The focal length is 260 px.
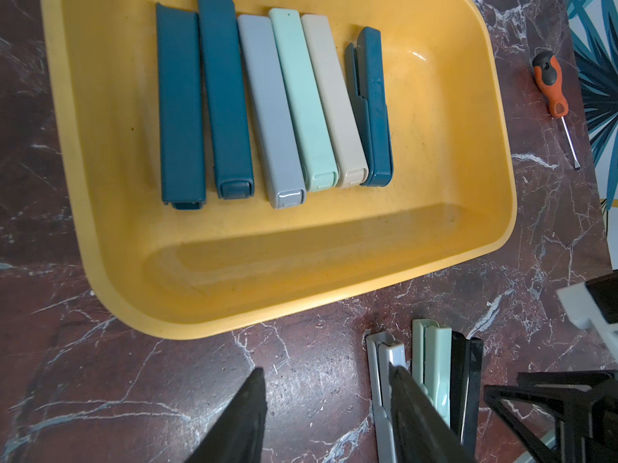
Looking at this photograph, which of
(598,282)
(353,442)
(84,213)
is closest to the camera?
(84,213)

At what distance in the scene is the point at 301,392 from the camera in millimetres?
238

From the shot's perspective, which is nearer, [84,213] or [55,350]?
[84,213]

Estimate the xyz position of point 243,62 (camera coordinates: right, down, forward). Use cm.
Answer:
(-5.2, -12.7, 21.2)

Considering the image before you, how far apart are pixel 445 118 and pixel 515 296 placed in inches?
10.07

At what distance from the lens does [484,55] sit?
25.8cm

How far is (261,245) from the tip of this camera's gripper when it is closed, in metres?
0.150

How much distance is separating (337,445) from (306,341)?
99 mm

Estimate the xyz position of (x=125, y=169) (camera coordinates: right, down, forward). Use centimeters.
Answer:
(-12.9, -4.1, 19.4)

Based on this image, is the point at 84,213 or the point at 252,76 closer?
the point at 84,213

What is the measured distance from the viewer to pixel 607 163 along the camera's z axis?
18.79 inches

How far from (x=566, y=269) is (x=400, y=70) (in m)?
0.410

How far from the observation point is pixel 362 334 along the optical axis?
263 mm

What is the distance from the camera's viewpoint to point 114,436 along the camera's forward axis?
19.2 cm

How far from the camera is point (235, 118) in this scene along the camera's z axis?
0.198m

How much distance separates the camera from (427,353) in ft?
0.855

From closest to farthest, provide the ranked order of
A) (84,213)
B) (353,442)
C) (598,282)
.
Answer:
(84,213), (598,282), (353,442)

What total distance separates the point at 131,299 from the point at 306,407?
176mm

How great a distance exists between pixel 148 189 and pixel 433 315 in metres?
0.308

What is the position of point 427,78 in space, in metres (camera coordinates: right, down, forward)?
(0.147, -0.177, 0.310)

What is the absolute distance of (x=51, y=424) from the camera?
182mm

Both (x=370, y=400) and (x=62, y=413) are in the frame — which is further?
(x=370, y=400)

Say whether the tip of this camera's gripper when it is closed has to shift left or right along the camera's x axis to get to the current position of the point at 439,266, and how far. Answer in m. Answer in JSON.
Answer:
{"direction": "right", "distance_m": 0.104}

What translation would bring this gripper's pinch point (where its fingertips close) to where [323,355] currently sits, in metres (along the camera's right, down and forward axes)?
(0.007, 0.061, 0.152)

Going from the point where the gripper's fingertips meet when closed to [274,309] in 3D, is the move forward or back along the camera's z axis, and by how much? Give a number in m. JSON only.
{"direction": "forward", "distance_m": 0.068}

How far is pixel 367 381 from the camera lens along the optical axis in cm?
26.1

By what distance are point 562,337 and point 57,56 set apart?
0.625 metres
